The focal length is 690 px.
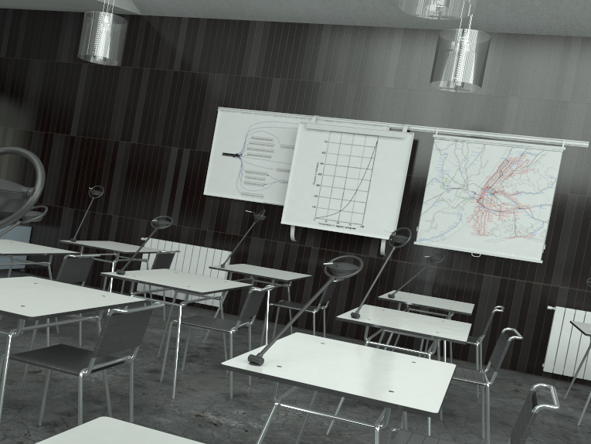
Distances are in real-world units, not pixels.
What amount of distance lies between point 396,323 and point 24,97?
6393mm

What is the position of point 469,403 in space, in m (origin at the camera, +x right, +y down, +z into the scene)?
(1.28, 1.33, 5.09)

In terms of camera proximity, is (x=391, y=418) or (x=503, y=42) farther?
(x=503, y=42)

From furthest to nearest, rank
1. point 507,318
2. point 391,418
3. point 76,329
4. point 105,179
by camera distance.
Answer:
1. point 105,179
2. point 507,318
3. point 76,329
4. point 391,418

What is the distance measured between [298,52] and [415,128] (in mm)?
1534

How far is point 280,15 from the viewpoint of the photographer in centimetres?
748

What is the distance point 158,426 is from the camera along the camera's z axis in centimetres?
348

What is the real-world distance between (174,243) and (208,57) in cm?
214

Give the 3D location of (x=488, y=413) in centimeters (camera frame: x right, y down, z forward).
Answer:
(106, 105, 380)

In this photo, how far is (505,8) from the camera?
21.6ft

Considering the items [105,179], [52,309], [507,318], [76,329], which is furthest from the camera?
[105,179]

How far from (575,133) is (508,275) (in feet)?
4.87

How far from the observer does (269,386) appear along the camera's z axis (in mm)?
4653

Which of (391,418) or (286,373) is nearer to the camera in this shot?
(286,373)

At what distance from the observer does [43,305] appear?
2758 millimetres

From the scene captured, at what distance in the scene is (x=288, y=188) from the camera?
7179mm

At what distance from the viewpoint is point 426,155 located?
704 centimetres

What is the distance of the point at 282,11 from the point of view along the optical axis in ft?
24.3

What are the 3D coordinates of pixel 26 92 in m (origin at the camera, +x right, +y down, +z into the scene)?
(-3.36, -1.62, 8.43)

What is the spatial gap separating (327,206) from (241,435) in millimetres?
3780

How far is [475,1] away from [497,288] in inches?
159

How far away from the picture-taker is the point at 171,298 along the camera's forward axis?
7.75 metres

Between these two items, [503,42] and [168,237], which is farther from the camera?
[168,237]
